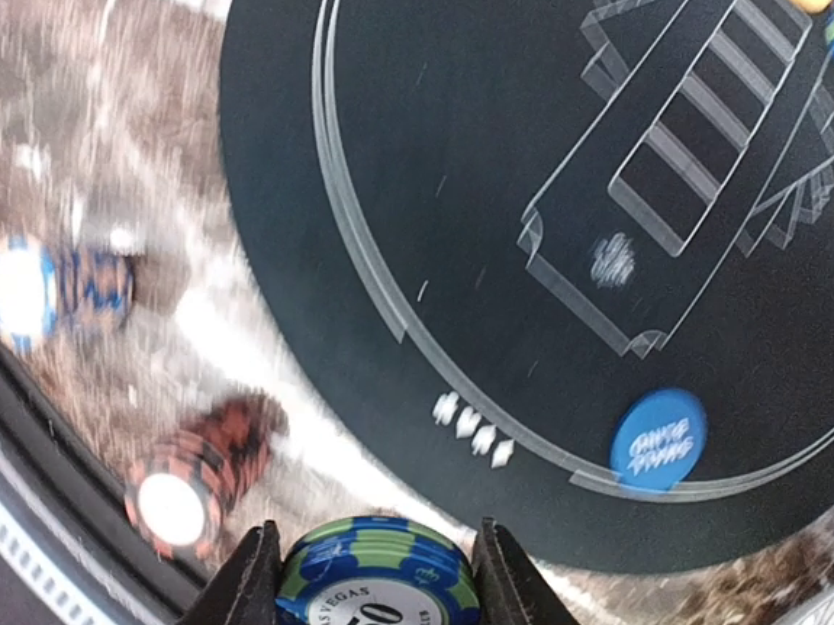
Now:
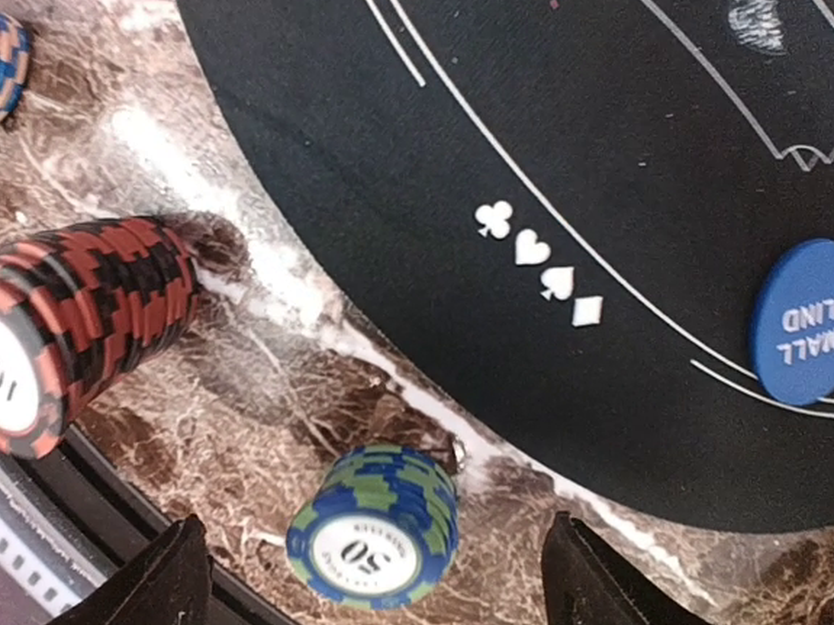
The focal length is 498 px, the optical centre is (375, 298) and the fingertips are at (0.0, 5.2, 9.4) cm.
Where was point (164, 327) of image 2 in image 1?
[258, 470]
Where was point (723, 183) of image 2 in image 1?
[590, 365]
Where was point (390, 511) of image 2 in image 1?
[402, 565]
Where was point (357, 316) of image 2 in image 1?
[372, 458]
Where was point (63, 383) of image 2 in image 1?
[220, 515]
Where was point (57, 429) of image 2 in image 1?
[214, 540]
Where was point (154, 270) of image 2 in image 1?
[253, 439]
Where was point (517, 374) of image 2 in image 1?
[462, 494]
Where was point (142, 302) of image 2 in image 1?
[250, 459]
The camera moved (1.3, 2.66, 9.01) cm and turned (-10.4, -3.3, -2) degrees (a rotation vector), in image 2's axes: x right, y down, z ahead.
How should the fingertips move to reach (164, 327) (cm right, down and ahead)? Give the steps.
Same point in image 1: (258, 470)
Lens distortion: small
With the camera's turn undone = (258, 470) rotated by (10.4, 3.3, 2) degrees = (288, 369)
Disparity in x = 288 − 164 = 124 px
Pixels from centre = 288 − 375 = -87 px
Depth = (focal length × move right − pixels from centre × move ahead) / disparity = (498 × 1.3 − (-87) × 9.01) / 124 = (647.4 − (-783.87)) / 124 = 1431.27 / 124 = 11.5 cm
Right of the camera ≈ -5.2 cm
Down from the camera ≈ 0.7 cm
Offset = (right, down, depth) − fingertips = (-5.2, 0.7, 11.5) − (0.0, 5.2, 9.4) = (-5.2, -4.5, 2.1) cm
Would the fingertips close on that exact spot? no
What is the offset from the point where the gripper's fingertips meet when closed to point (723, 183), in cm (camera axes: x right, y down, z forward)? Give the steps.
Same point in image 1: (590, 365)
Lens distortion: too large to triangulate
Depth by eye ≈ 10.2 cm
Right of the camera ≈ 8.8 cm
Down from the camera ≈ -2.9 cm
Offset = (right, down, depth) − fingertips = (8.8, -2.9, 10.2) − (0.0, 5.2, 9.4) = (8.8, -8.1, 0.8) cm
Would the fingertips close on that exact spot? no
